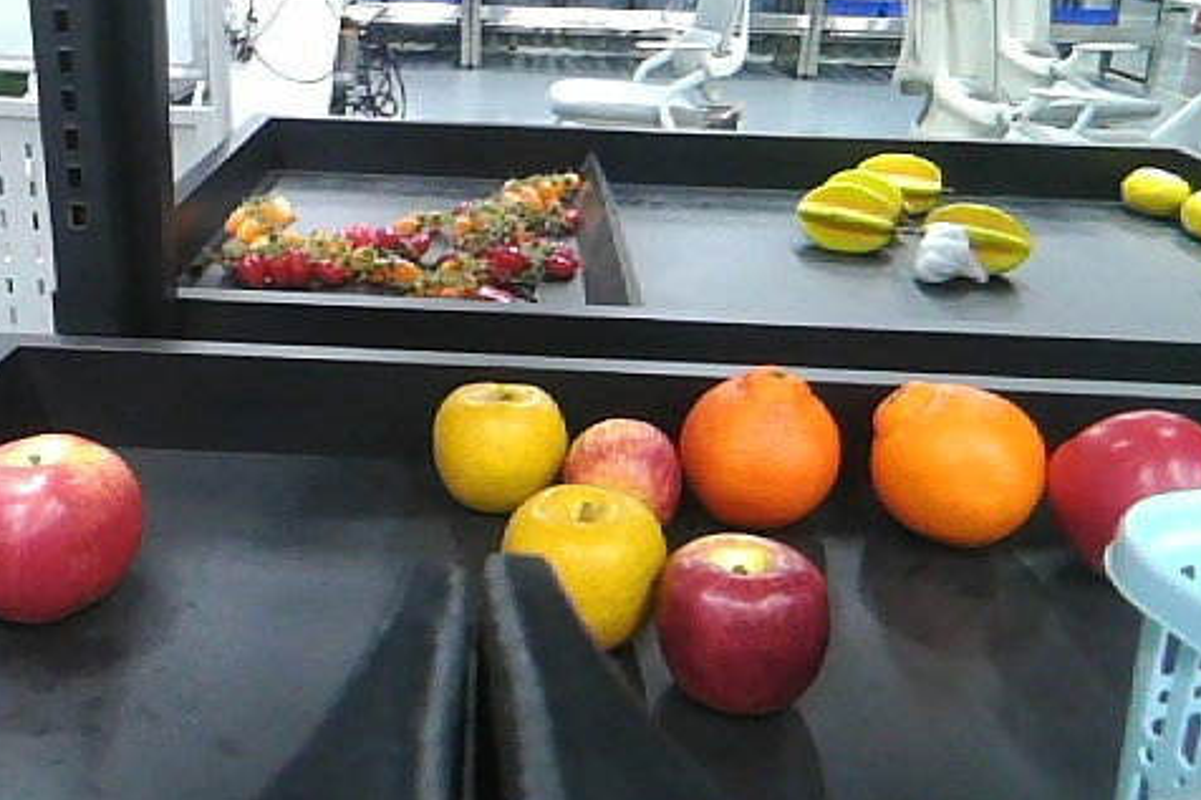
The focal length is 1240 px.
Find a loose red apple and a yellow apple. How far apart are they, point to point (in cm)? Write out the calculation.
Loose red apple: pixel (740, 622), depth ≈ 55.4 cm
Yellow apple: pixel (584, 558), depth ≈ 59.9 cm
Offset in the image plane ≈ 6.8 cm
Depth offset = 59.9 - 55.4 = 4.5 cm
Straight-line distance = √(offset in the image plane² + depth offset²) = √(6.8² + 4.5²) = 8.2 cm
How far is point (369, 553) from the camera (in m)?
0.712
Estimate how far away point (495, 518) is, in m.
0.754
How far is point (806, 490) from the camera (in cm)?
72.6
